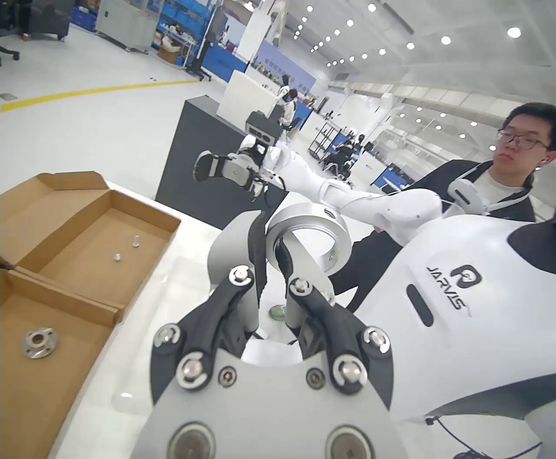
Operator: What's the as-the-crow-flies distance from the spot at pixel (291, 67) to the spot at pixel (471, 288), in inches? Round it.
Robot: 301 inches
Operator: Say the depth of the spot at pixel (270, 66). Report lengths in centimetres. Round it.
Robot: 600 centimetres
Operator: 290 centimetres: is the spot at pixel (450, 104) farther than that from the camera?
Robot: Yep
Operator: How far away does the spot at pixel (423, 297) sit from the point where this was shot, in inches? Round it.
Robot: 12 inches
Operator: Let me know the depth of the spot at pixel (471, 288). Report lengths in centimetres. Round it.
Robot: 25 centimetres
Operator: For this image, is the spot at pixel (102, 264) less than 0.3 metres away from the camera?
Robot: Nope
